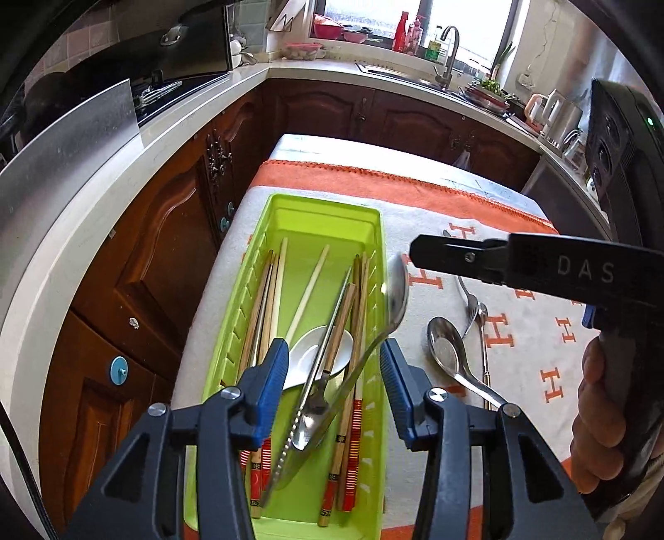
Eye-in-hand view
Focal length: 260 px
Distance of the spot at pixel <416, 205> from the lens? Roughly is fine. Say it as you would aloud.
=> fourteen inches
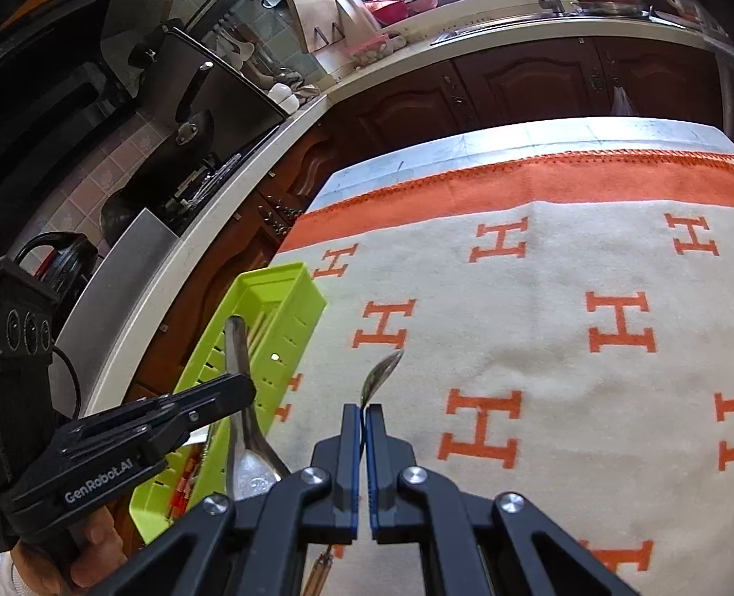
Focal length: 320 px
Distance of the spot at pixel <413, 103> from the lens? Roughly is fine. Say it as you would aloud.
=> twenty-eight inches
